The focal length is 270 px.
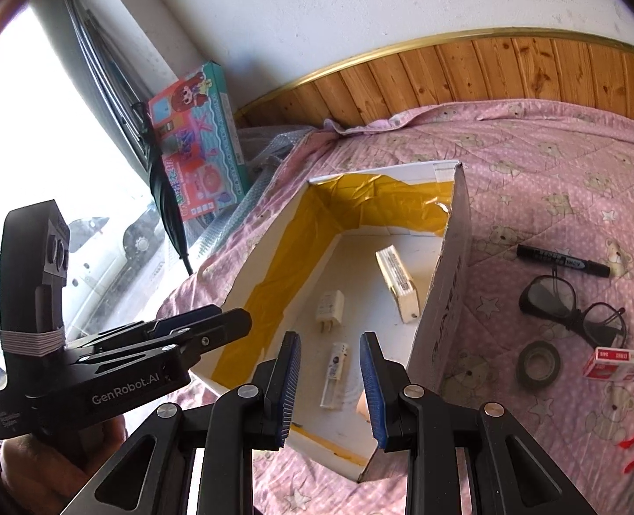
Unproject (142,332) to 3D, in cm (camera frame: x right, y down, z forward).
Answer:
(-12.4, 5.1, 15.8)

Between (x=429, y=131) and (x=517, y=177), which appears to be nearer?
(x=517, y=177)

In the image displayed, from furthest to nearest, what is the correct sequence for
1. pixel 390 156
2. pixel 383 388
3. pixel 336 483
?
1. pixel 390 156
2. pixel 336 483
3. pixel 383 388

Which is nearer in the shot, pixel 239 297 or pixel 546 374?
pixel 546 374

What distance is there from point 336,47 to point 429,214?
21.54 inches

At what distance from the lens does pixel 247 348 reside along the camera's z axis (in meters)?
0.316

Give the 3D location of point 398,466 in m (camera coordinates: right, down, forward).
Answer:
(0.061, 0.159, 0.153)

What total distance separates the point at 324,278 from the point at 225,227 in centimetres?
40.1

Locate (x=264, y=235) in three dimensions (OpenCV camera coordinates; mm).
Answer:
(-66, -28, 340)

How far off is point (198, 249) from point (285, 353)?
750 millimetres

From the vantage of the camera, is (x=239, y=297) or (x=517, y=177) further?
(x=517, y=177)

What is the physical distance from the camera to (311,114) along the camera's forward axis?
77.0 centimetres

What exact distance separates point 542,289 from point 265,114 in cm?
94.9

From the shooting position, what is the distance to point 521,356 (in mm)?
190

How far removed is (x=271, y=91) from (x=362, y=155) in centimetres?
43.1

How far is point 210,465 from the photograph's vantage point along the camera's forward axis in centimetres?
4.7

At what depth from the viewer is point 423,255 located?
0.344 meters

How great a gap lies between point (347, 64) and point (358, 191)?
0.467 m

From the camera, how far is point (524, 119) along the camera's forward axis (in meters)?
0.405

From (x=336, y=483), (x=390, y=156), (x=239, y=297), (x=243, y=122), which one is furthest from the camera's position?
(x=243, y=122)

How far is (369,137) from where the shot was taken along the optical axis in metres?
0.673

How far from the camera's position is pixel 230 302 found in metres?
0.296

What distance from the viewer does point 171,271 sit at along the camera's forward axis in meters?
0.726
